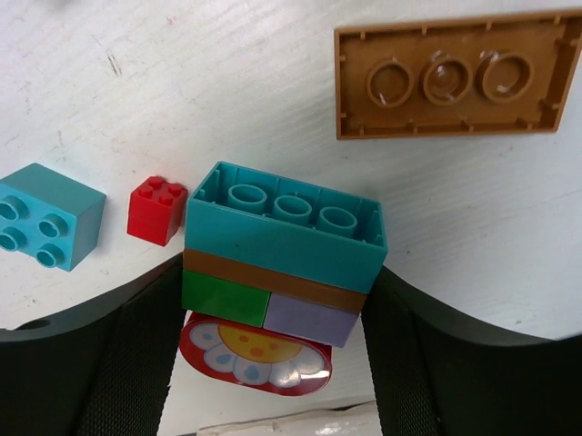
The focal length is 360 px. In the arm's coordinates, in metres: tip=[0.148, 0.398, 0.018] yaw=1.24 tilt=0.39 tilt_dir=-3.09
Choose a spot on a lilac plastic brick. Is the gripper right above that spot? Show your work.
Lilac plastic brick: at (294, 317)
Where the gripper would land: (276, 262)
Error right in the image ≈ 0.012 m
Error up in the image ≈ -0.003 m
Image right, in the arm's axes = (cos(yaw), sin(yaw)) = (cos(1.24), sin(1.24)) = (0.325, 0.946)
Image up, in the arm's axes = (-sin(yaw), cos(yaw)) = (-0.946, 0.325)
Move = error right × image right + error up × image up = 0.012 × (0.325, 0.946) + (-0.003) × (-0.946, 0.325) = (0.007, 0.010) m
New position = tip + move = (0.148, 0.398) + (0.007, 0.010) = (0.155, 0.408) m
Distance to move = √(0.007² + 0.010²) = 0.012 m
Lined up (within 0.02 m)? 0.012 < 0.02, so yes
